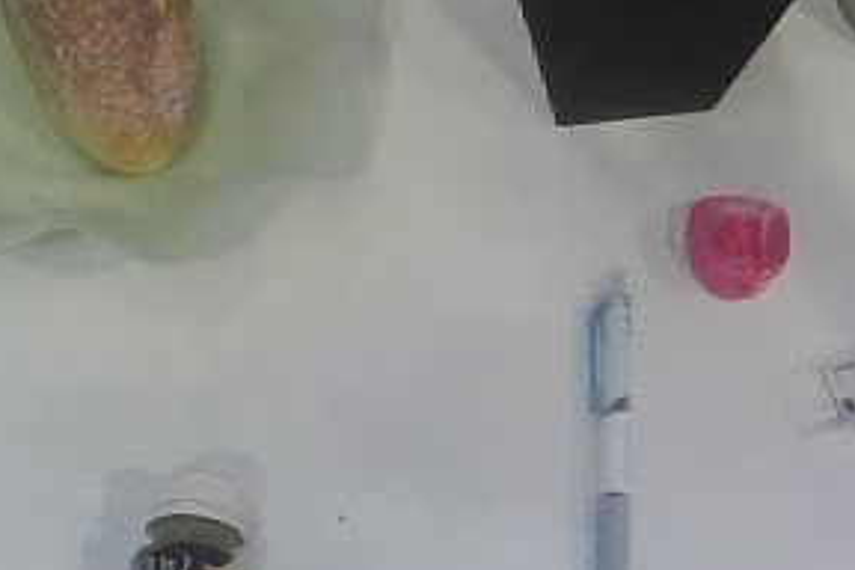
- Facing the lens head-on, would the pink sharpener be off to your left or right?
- left
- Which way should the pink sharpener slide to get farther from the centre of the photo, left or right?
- right
